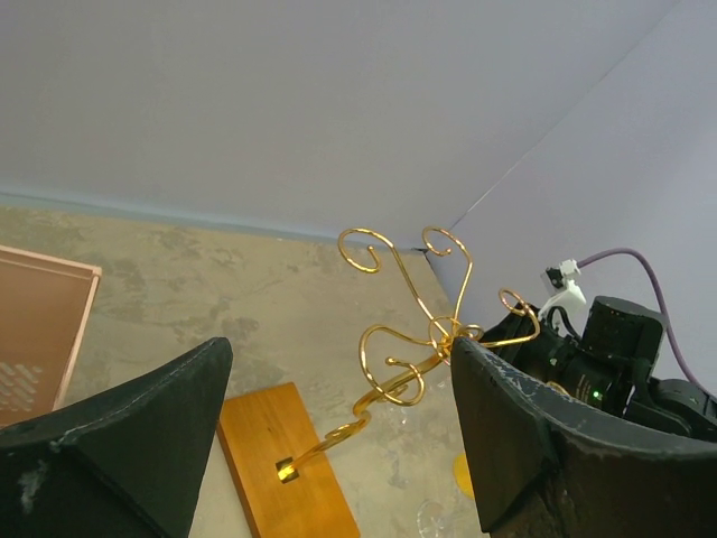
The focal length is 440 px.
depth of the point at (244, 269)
Roughly 28.1 inches from the viewpoint.
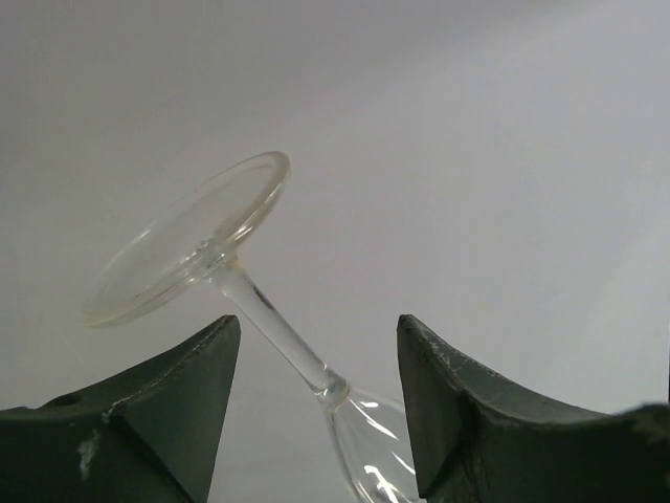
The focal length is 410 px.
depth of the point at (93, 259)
Roughly 19.9 inches from the viewpoint.
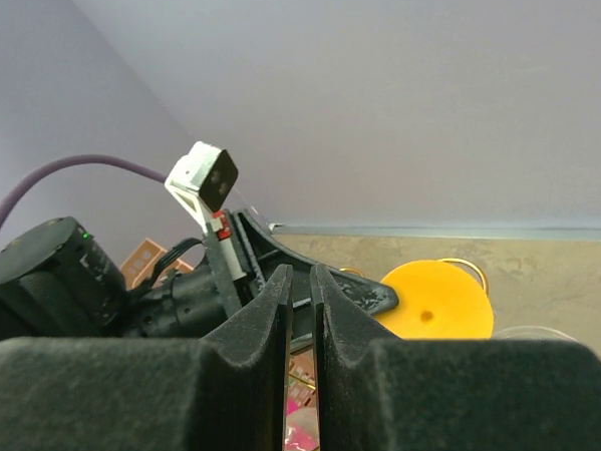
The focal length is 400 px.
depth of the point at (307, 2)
Roughly 20.5 inches from the viewpoint.
